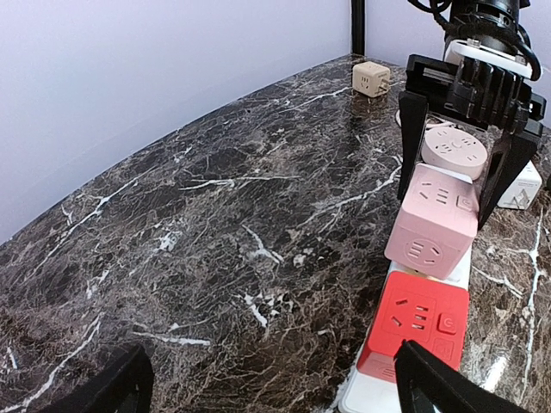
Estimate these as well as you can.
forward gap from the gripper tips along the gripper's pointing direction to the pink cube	9.5cm.
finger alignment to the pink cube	11.0cm right / 0.2cm up.
